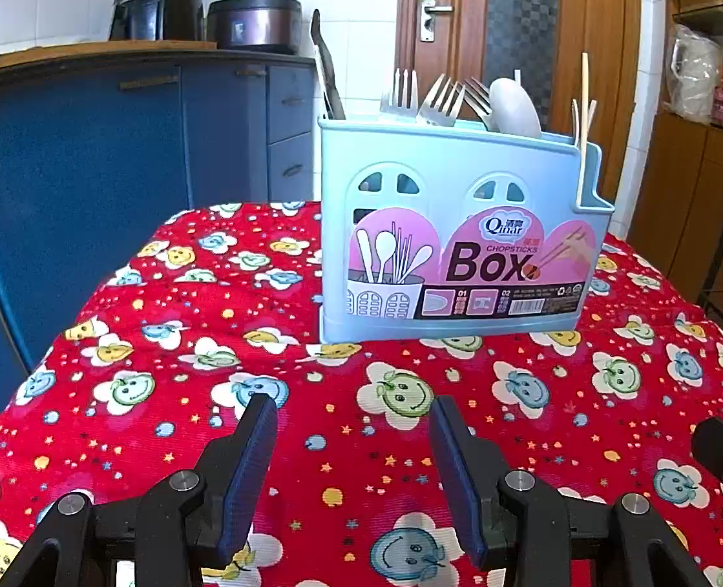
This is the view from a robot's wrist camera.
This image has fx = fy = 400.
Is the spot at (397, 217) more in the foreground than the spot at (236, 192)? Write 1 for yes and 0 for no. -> 1
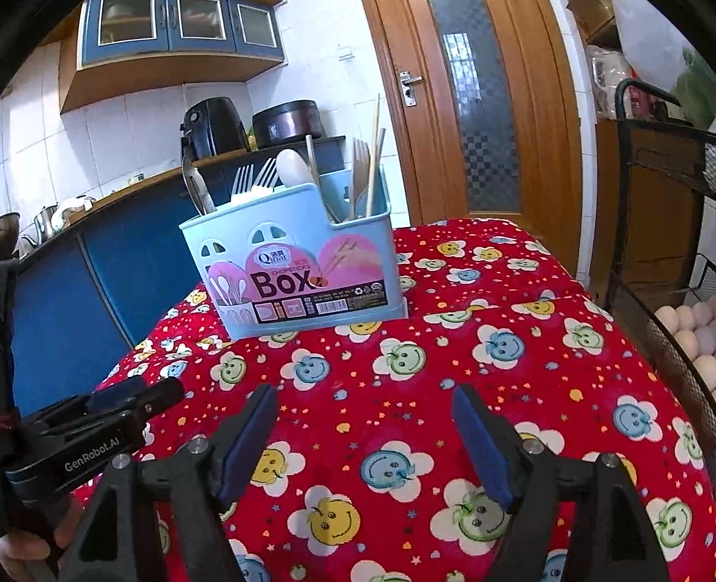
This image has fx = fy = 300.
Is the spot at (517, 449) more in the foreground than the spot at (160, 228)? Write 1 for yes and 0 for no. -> 1
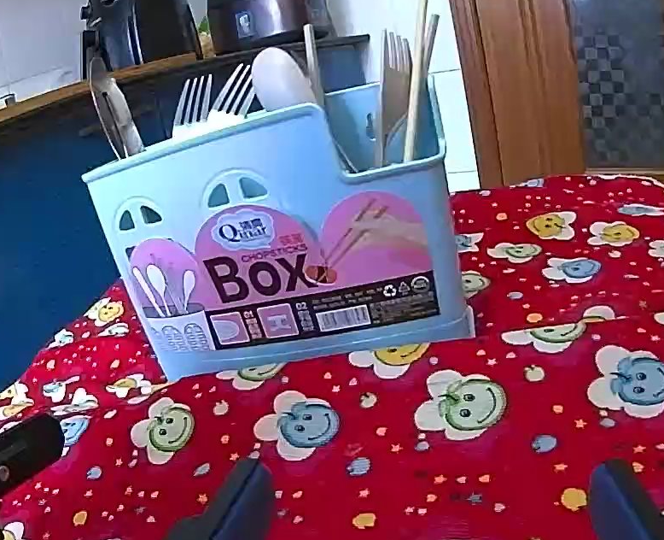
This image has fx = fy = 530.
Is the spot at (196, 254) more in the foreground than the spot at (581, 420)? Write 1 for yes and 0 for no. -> 0
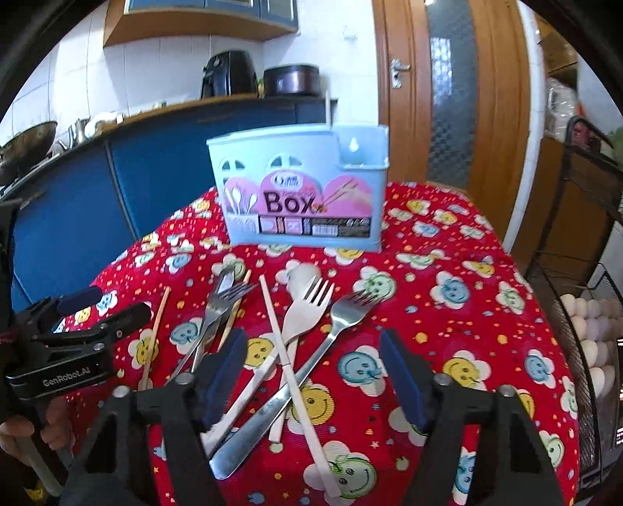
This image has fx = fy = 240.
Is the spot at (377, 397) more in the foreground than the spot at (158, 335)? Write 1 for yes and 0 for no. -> 1
